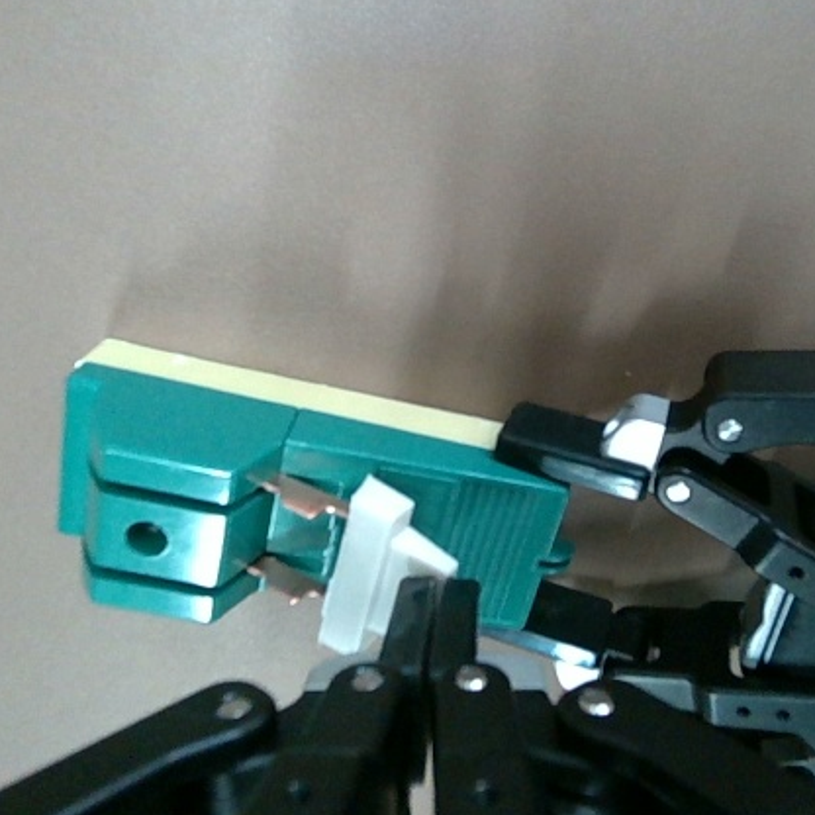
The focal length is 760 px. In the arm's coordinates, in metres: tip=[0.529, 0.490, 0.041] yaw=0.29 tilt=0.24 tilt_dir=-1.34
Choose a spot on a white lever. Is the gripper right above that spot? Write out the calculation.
White lever: pixel (375, 561)
Spot straight below the gripper: (448, 508)
Offset right in the image ≈ -0.013 m
Offset up in the image ≈ 0.016 m, after correcting for the viewing angle (in raw pixels, the point is below the landing spot)
Image right, in the arm's axes = (cos(yaw), sin(yaw)) = (cos(0.29), sin(0.29)) = (0.958, 0.286)
Image up, in the arm's axes = (-sin(yaw), cos(yaw)) = (-0.286, 0.958)
Move = offset right × image right + offset up × image up = -0.013 × (0.958, 0.286) + 0.016 × (-0.286, 0.958) = (-0.017, 0.012) m
New position = tip + move = (0.529, 0.490) + (-0.017, 0.012) = (0.512, 0.502) m
Distance to move = √((-0.017)² + 0.012²) = 0.021 m
Lined up (within 0.02 m)? 0.021 ≥ 0.02, so no
